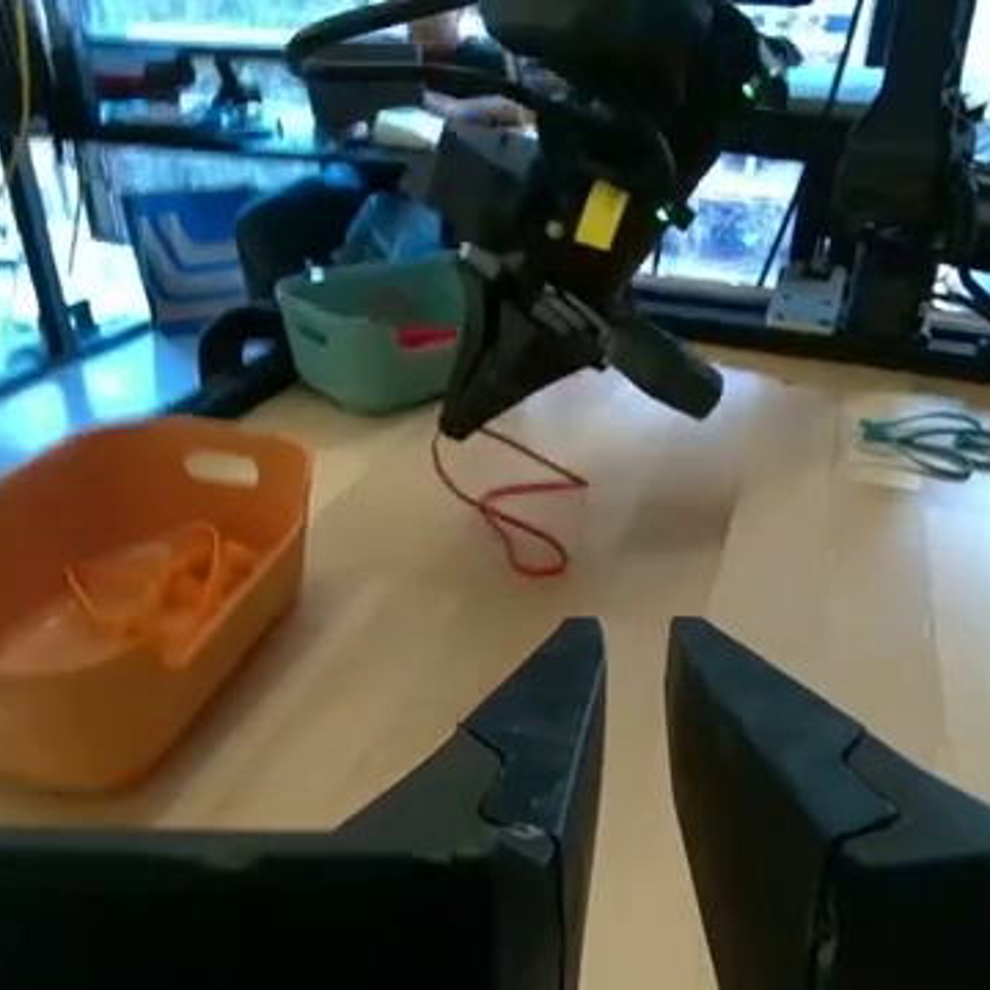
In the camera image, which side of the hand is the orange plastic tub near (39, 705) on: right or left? Left
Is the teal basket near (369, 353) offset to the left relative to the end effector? Yep
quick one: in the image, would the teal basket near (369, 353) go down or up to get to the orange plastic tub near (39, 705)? Down
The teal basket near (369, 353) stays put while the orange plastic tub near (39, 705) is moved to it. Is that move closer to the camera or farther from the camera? Farther
